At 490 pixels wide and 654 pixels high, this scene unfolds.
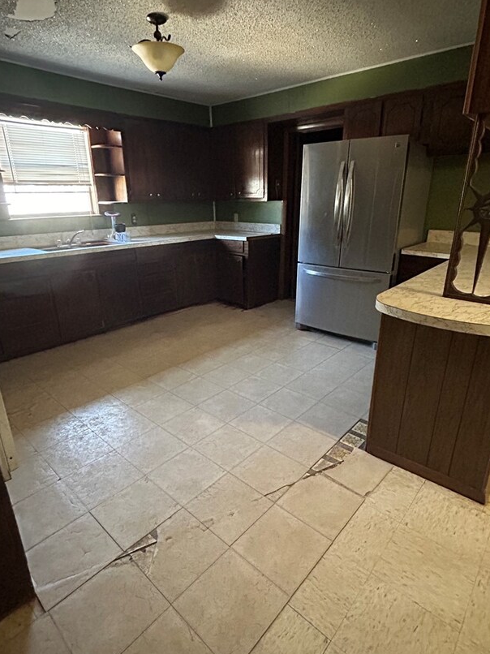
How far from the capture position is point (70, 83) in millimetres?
3537

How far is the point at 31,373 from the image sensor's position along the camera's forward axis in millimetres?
2966

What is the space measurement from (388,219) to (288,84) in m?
2.16

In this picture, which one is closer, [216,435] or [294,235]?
[216,435]

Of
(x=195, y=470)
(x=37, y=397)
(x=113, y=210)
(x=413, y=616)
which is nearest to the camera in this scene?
(x=413, y=616)

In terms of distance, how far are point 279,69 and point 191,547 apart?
13.1 ft

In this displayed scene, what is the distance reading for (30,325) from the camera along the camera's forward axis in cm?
325

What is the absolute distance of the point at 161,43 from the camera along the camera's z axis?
89.4 inches

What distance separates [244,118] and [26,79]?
239cm

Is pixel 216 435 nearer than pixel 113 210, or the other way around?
pixel 216 435

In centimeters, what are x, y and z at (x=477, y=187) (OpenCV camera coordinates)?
(208, -124, 325)

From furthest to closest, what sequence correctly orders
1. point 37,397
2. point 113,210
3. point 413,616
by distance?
1. point 113,210
2. point 37,397
3. point 413,616

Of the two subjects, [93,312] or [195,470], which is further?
[93,312]

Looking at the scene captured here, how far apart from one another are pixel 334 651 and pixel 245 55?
392 centimetres

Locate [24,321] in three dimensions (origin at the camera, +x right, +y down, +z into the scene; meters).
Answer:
(-1.96, -0.05, 3.21)

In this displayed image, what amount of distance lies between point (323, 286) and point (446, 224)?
1.27 m

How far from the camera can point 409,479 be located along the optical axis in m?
1.86

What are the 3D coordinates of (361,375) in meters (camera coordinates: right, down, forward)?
(0.93, 0.39, 2.91)

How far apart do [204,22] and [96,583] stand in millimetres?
3292

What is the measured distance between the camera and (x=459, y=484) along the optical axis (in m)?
1.76

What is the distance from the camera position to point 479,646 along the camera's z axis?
1174mm

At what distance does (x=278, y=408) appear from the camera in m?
2.46

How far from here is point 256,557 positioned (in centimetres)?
147
